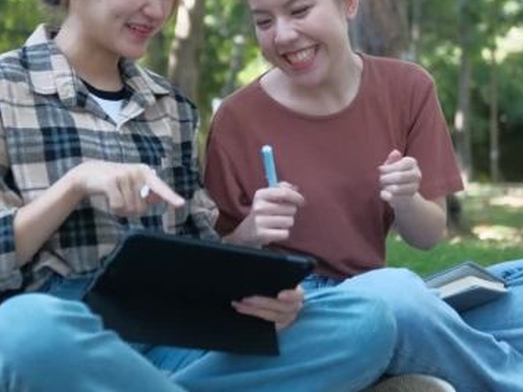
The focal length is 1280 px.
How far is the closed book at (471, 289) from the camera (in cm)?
348.8
